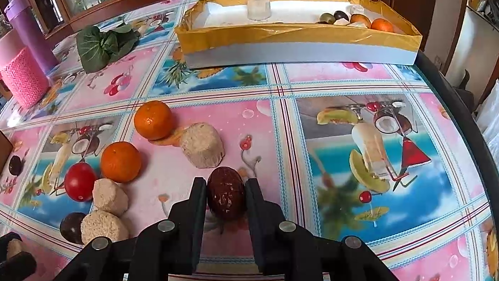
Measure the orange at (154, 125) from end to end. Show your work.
Physical span ≈ 3.2 cm
Endpoints: (147, 102), (159, 139)
Span in the image = √((159 − 147)² + (139 − 102)²) = 39 px
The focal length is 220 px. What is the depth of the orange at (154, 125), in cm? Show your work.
Distance from the camera = focal length × physical span ÷ span in the image = 220 × 3.2 ÷ 39 = 18.1 cm
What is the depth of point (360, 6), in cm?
28.0
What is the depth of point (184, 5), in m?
0.40
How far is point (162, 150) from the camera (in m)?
0.17
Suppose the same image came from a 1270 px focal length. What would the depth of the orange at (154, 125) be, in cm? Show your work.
Distance from the camera = focal length × physical span ÷ span in the image = 1270 × 3.2 ÷ 39 = 104.2 cm
